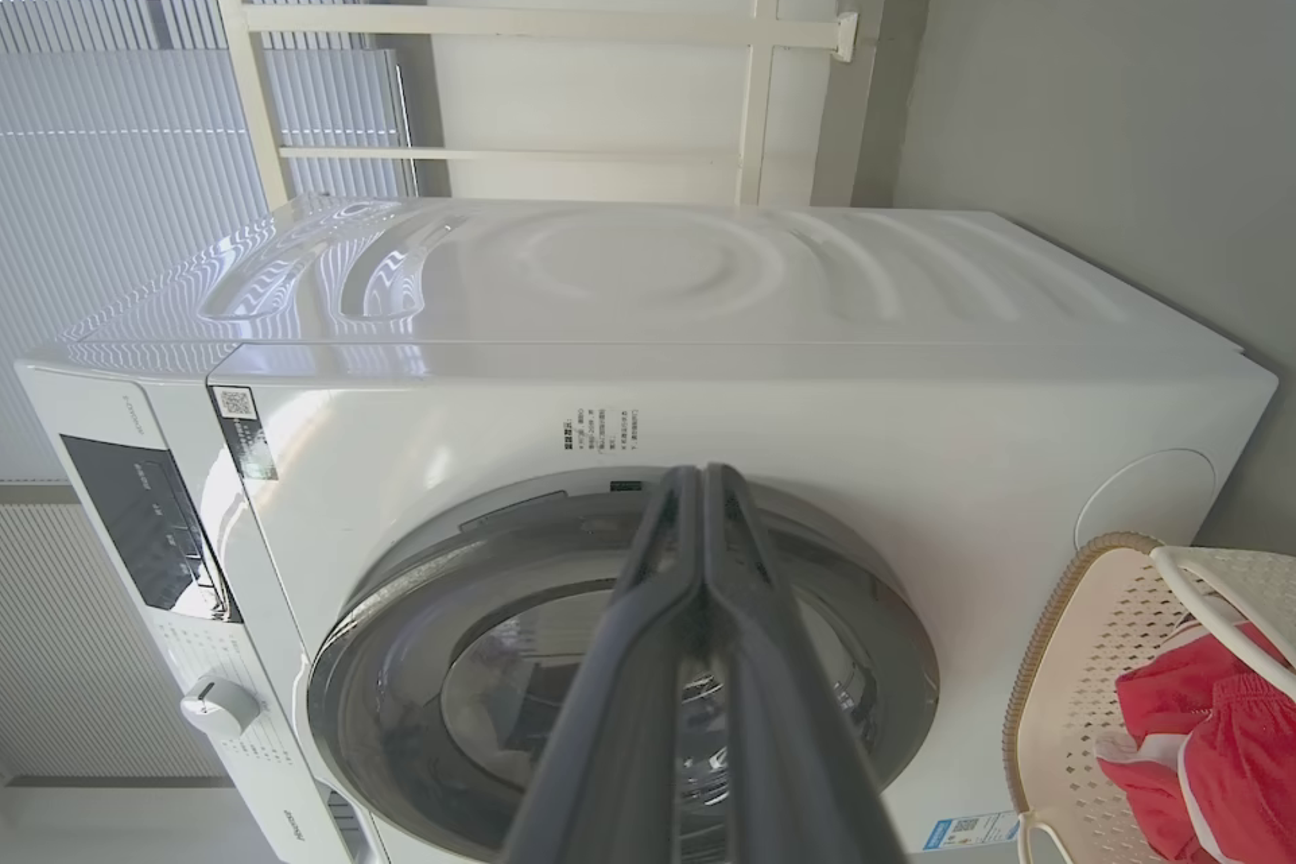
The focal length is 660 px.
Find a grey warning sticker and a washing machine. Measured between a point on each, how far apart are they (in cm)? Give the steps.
Grey warning sticker: pixel (235, 403), depth ≈ 35.4 cm
Washing machine: pixel (373, 417), depth ≈ 36.5 cm
Gap across the image ≈ 7.3 cm
Depth gap = 36.5 - 35.4 = 1.1 cm
Total distance = √(gap across the image² + depth gap²) = √(7.3² + 1.1²) = 7.4 cm
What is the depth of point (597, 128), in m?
1.097
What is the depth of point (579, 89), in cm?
106.5
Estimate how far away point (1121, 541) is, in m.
0.424
